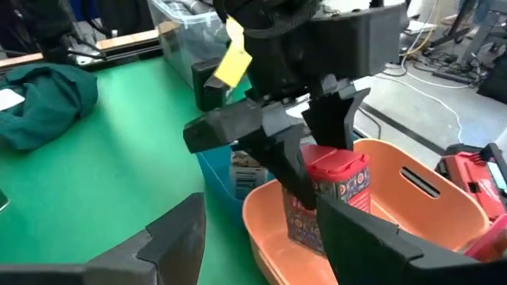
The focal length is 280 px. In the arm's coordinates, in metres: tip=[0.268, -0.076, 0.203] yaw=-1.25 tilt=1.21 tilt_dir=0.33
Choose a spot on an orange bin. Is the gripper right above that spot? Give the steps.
Orange bin: pixel (443, 216)
Spot straight below the gripper: below the image
Error right in the image ≈ 0.199 m
Error up in the image ≈ 0.108 m
Image right, in the arm's axes = (cos(yaw), sin(yaw)) = (cos(-1.25), sin(-1.25)) = (0.315, -0.949)
Image up, in the arm's axes = (-sin(yaw), cos(yaw)) = (0.949, 0.315)
Move = error right * image right + error up * image up = 0.199 * (0.315, -0.949) + 0.108 * (0.949, 0.315) = (0.165, -0.155) m
Target = tip + move = (0.268, -0.076) + (0.165, -0.155) = (0.433, -0.231) m
Length of the move = sqrt(0.165^2 + (-0.155)^2) = 0.226 m
Lined up (within 0.02 m)? 0.226 >= 0.02, so no
